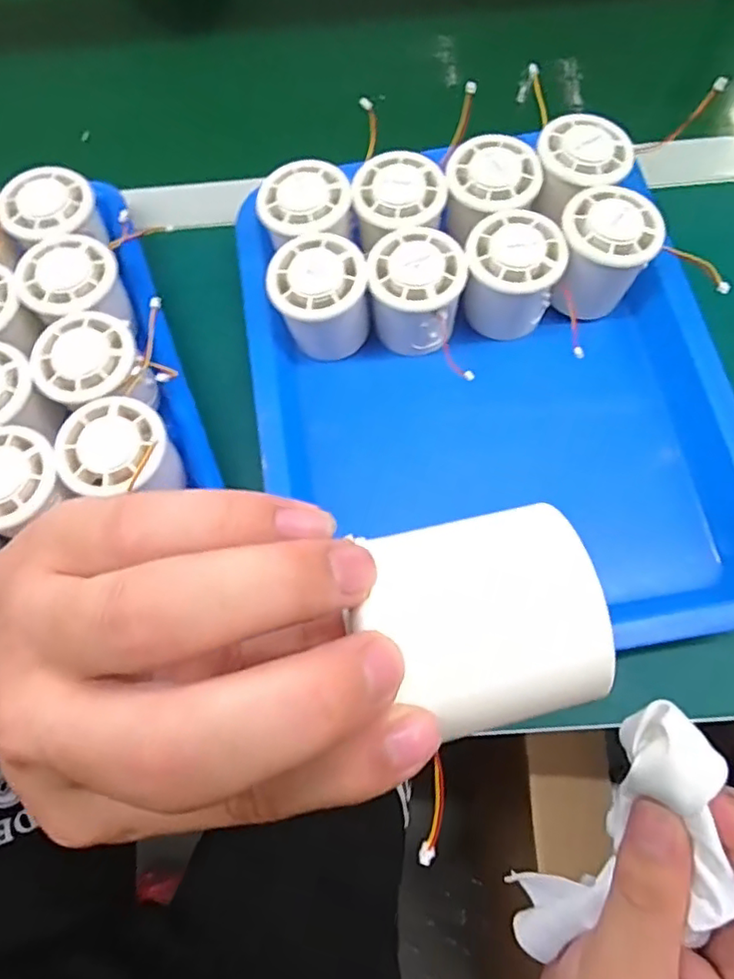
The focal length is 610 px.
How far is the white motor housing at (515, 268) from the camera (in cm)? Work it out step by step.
Endpoints: (515, 209), (515, 340)
Physical size: about 8.0 cm
Size in pixels = 340 - 209 = 131 px
Distance = focal length * physical size / size in pixels = 610 * 8.0 / 131 = 37.3 cm
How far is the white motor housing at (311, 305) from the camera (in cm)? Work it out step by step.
Endpoints: (316, 233), (317, 361)
Physical size: about 7.8 cm
Size in pixels = sqrt((317 - 316)^2 + (361 - 233)^2) = 128 px
Distance = focal length * physical size / size in pixels = 610 * 7.8 / 128 = 37.2 cm
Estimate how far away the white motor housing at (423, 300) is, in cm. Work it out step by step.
Endpoints: (415, 227), (415, 357)
Physical size: about 8.0 cm
Size in pixels = 357 - 227 = 130 px
Distance = focal length * physical size / size in pixels = 610 * 8.0 / 130 = 37.5 cm
